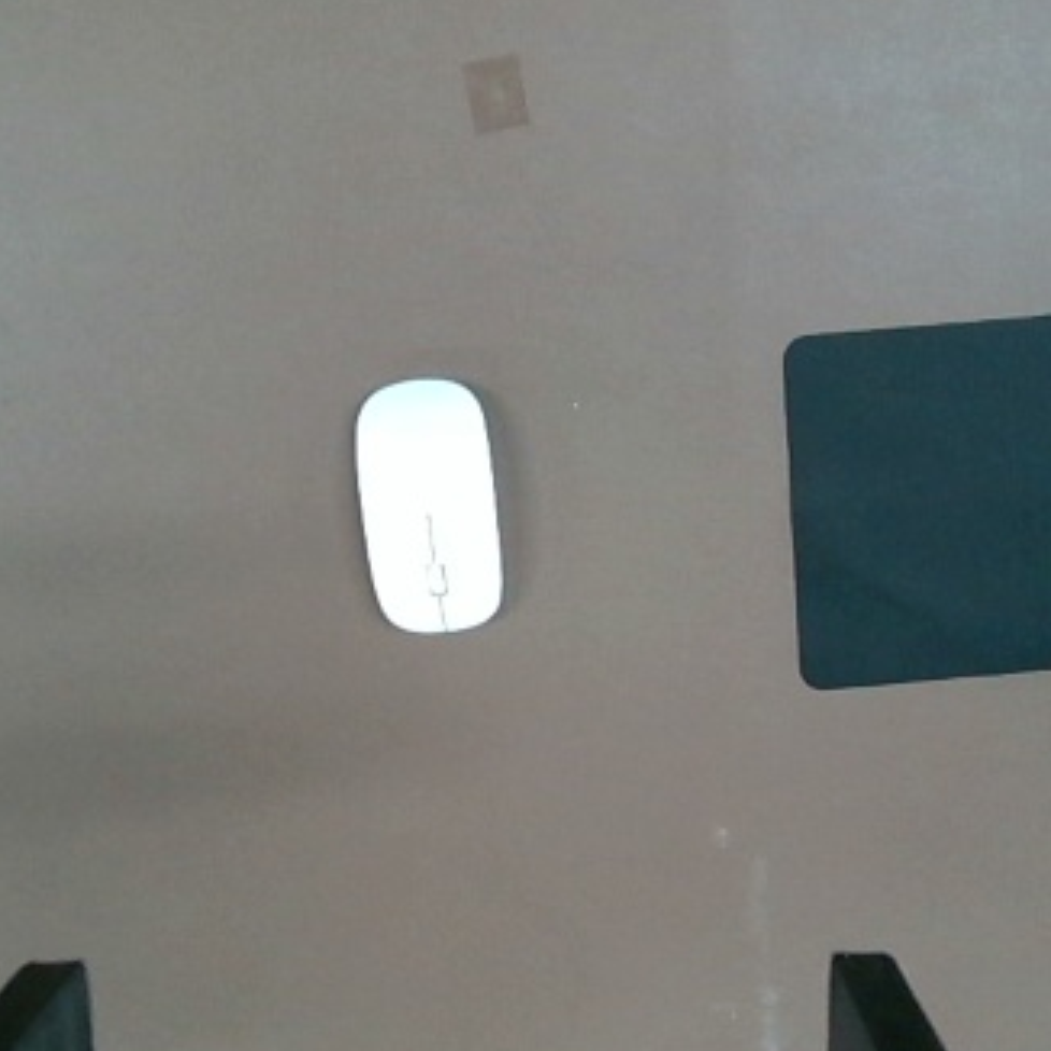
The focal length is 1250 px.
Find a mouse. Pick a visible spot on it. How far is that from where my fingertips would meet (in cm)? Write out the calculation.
Where the fingertips would meet: at (466, 979), depth ≈ 16.4 cm
Mouse: at (430, 510), depth ≈ 54.8 cm
Ahead = object depth − fingertip depth = 54.8 − 16.4 = 38.4 cm
Right of the fingertips ≈ -4.0 cm
Down from the fingertips ≈ -6.1 cm
Straight-line distance = √(ahead² + right² + down²) = √(38.4² + (-4.0)² + (-6.1)²) = 39.1 cm
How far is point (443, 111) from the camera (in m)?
0.530
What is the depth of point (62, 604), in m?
0.562
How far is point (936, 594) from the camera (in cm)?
56.6
